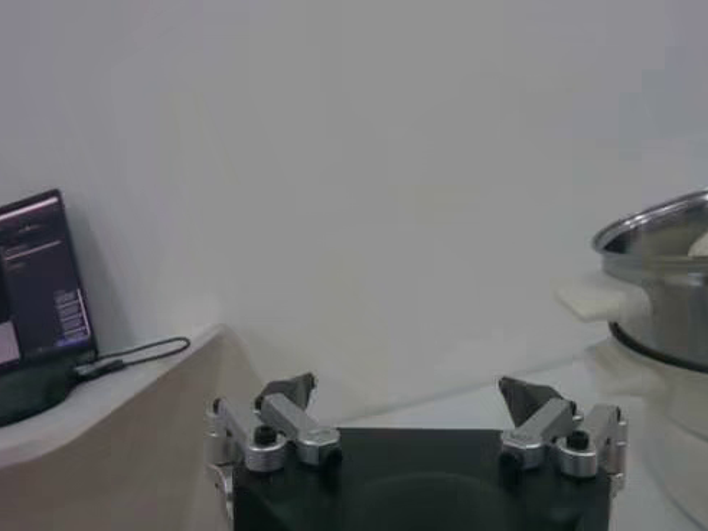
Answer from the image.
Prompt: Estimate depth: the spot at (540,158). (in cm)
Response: 66.9 centimetres

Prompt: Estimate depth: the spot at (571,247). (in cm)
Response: 67.8 centimetres

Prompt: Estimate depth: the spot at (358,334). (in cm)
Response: 73.8 centimetres

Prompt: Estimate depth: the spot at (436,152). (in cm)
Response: 69.0 centimetres

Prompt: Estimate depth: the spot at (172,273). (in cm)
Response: 77.1 centimetres

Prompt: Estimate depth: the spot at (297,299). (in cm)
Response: 74.5 centimetres

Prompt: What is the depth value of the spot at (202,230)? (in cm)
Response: 75.5 centimetres

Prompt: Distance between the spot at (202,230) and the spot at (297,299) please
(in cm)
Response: 18.2 centimetres

